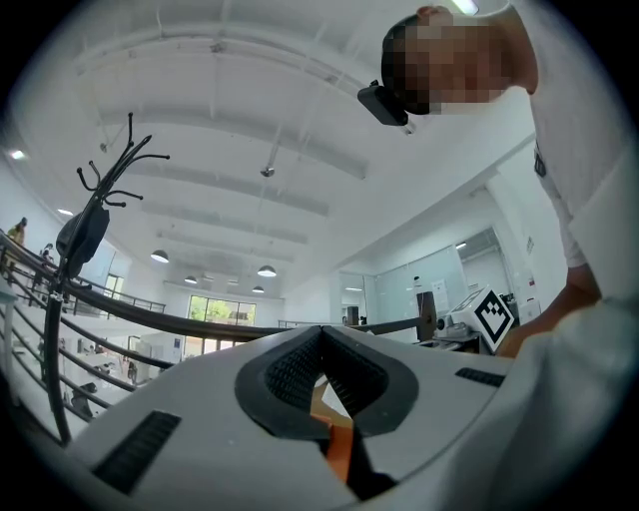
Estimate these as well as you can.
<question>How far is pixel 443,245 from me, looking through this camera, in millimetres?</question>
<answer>3319 millimetres</answer>
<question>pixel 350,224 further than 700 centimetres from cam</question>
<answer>no</answer>
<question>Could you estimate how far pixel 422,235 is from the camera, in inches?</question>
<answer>148.8 inches</answer>
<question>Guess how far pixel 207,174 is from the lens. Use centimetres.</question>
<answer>298.6 centimetres</answer>
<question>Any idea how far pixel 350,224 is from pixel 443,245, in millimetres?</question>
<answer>2549 millimetres</answer>
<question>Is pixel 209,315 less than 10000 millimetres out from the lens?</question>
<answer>yes</answer>
